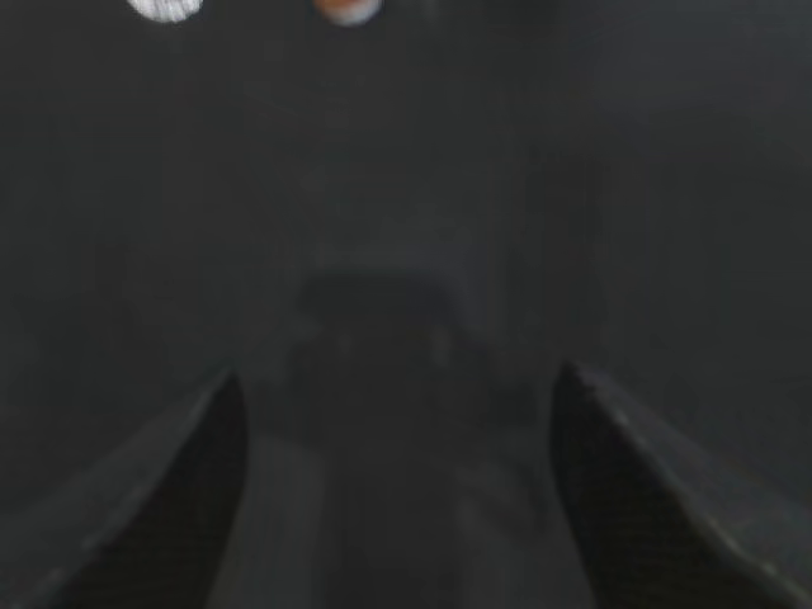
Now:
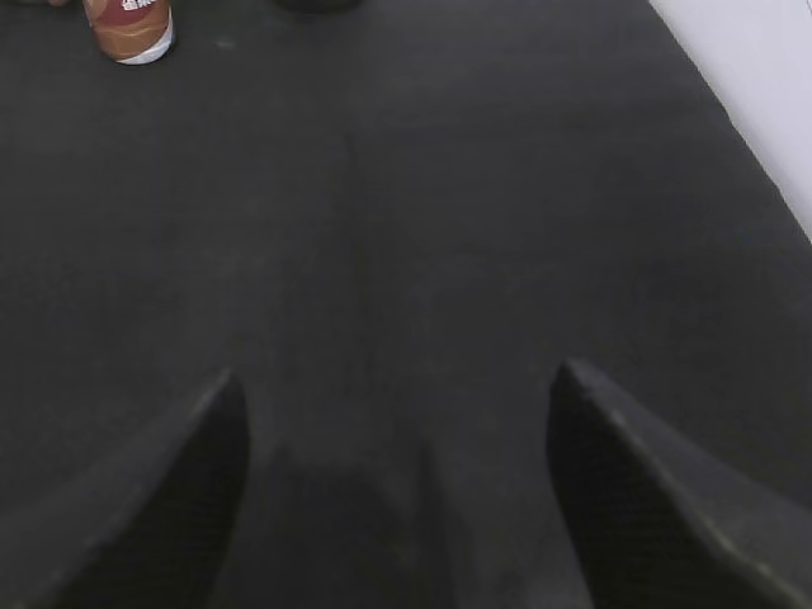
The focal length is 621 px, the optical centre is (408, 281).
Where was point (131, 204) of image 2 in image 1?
[316, 194]
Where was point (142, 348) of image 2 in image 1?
[311, 355]
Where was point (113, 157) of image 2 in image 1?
[304, 134]
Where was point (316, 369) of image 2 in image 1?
[457, 418]
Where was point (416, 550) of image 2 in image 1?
out of view
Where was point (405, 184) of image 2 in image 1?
[580, 228]
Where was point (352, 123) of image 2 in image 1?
[541, 137]
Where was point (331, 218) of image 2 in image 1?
[499, 253]
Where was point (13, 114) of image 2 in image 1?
[216, 60]
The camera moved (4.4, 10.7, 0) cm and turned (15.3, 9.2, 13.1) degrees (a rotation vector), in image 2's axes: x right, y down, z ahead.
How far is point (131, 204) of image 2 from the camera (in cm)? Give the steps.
Same point in image 1: (316, 194)
Lens distortion: small
Without the rotation = (316, 194) rotated by (-15.3, -9.2, -13.1) degrees = (212, 396)
Parallax in y = 396 - 204 = 192 px
Pixels from centre = 396 - 281 = 115 px
Depth = (focal length * move down - pixels from centre * move ahead) / parallax = (621 * 10.7 - 115 * 0) / 192 = (6644.7 - 0) / 192 = 6644.7 / 192 = 34.6 cm
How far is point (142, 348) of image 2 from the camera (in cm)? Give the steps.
Same point in image 1: (311, 355)
Lens distortion: small
Without the rotation = (311, 355) rotated by (-15.3, -9.2, -13.1) degrees = (236, 574)
Parallax in y = 574 - 348 = 226 px
Pixels from centre = 574 - 281 = 293 px
Depth = (focal length * move down - pixels from centre * move ahead) / parallax = (621 * 10.7 - 293 * 0) / 226 = (6644.7 - 0) / 226 = 6644.7 / 226 = 29.4 cm
